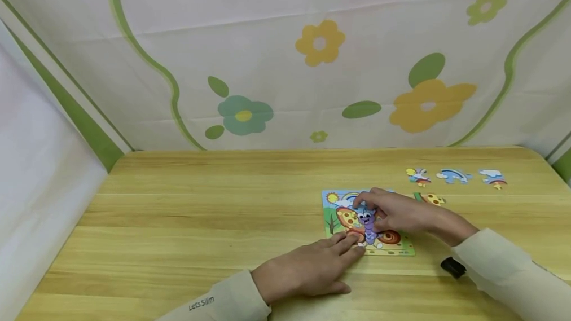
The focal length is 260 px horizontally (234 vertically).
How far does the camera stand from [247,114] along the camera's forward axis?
0.58 m

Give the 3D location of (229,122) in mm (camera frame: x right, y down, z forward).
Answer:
(-130, -97, 594)

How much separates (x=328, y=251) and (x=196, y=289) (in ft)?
0.77

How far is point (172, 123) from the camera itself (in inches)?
23.75

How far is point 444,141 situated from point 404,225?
324 millimetres

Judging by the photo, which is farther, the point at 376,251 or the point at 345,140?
the point at 345,140

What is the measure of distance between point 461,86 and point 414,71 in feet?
0.34

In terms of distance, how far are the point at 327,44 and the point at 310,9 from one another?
0.217ft

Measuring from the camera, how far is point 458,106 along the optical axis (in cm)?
55.2

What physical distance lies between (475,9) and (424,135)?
287 millimetres

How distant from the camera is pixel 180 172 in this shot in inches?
24.49

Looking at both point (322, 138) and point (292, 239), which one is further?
point (322, 138)

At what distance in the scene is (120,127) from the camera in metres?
0.62

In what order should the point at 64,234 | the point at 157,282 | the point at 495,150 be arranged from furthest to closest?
the point at 495,150
the point at 64,234
the point at 157,282

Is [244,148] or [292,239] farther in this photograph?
[244,148]

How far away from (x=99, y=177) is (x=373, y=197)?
0.61m

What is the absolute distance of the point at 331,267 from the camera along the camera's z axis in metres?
0.38

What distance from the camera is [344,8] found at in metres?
0.40

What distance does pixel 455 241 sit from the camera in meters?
0.39

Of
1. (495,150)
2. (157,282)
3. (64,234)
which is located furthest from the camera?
(495,150)

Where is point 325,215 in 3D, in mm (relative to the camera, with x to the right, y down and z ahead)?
(79, 121, 524)

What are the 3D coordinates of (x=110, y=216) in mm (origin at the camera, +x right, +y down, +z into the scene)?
(-375, 133, 540)

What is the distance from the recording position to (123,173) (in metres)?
0.62
